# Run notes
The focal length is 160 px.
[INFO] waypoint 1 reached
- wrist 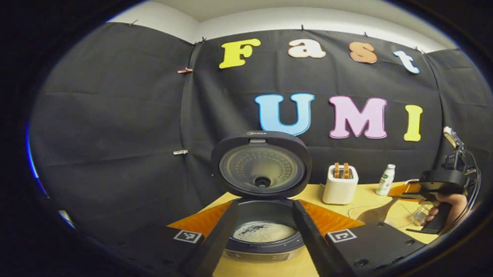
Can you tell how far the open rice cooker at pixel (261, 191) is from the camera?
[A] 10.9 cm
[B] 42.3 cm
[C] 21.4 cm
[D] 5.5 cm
B
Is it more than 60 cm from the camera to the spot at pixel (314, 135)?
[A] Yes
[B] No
A
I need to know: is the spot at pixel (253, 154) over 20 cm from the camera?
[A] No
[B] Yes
B
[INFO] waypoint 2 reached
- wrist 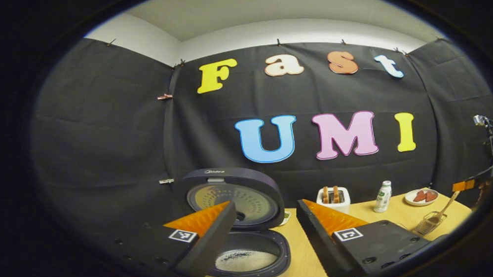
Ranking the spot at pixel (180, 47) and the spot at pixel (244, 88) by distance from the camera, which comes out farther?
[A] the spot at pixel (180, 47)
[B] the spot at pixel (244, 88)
A
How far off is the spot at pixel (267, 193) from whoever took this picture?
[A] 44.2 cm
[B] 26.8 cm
B
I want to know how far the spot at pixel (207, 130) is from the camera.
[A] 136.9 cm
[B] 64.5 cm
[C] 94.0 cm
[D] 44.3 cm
C
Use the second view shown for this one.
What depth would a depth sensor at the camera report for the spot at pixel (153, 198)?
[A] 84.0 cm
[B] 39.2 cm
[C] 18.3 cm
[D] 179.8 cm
A
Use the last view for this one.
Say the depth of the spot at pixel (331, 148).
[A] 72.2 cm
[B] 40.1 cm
A
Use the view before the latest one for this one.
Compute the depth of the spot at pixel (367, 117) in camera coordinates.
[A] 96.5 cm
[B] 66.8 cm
B
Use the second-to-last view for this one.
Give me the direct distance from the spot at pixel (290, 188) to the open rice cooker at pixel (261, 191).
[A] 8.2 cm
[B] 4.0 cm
A
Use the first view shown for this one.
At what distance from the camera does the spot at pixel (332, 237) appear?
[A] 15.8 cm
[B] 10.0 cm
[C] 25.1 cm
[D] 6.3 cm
D
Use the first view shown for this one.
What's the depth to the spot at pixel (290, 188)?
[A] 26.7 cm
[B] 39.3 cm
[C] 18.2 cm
B
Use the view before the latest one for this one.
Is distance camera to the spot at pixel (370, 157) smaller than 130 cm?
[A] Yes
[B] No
A
